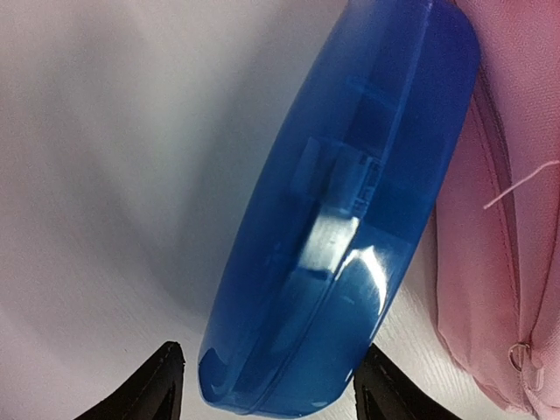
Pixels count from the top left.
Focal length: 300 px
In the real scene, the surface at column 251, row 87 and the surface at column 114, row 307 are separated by 4 in, point to point.
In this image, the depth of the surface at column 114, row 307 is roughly 4 in.
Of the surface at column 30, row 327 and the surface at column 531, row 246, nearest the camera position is the surface at column 531, row 246.
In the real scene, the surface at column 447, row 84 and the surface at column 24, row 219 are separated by 6 in, point to point.
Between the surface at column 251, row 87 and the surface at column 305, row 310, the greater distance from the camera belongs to the surface at column 251, row 87.
